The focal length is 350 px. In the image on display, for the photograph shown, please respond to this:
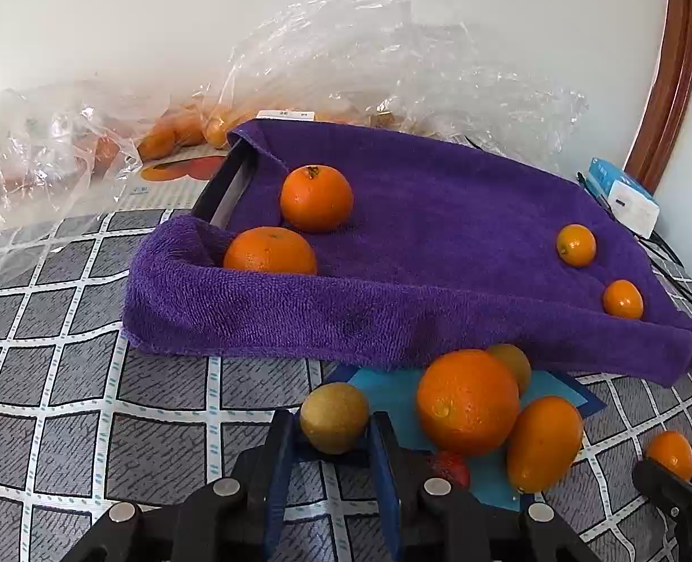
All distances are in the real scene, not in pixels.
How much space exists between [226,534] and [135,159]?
0.208 meters

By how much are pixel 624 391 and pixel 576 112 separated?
12.71 inches

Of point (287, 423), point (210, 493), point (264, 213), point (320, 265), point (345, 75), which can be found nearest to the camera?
point (210, 493)

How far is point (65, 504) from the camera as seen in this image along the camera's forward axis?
7.3 centimetres

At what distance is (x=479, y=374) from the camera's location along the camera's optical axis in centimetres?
10.8

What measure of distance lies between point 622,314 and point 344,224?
197mm

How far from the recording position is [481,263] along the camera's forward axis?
0.207 metres

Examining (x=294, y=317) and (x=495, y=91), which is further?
(x=495, y=91)

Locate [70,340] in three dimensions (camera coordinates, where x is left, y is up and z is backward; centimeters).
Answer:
(13.1, -2.3, -12.5)

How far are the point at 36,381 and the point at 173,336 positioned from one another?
0.076m

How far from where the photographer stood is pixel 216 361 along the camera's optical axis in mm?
134

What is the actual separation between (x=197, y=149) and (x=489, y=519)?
362mm

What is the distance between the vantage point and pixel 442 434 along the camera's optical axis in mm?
106

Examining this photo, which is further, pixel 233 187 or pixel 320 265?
pixel 233 187

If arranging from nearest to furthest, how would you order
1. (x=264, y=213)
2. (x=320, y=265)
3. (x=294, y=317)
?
(x=294, y=317)
(x=320, y=265)
(x=264, y=213)

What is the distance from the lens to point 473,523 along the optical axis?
0.186 ft

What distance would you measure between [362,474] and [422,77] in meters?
0.387

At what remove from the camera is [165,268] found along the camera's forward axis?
0.119 metres

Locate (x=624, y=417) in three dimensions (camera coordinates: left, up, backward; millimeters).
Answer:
(-161, -69, -139)

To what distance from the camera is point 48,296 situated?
5.59 inches

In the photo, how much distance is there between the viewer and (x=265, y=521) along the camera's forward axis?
0.199 ft

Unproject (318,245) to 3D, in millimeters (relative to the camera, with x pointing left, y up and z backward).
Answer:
(15, 20, -193)

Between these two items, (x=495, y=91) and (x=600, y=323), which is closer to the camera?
(x=600, y=323)
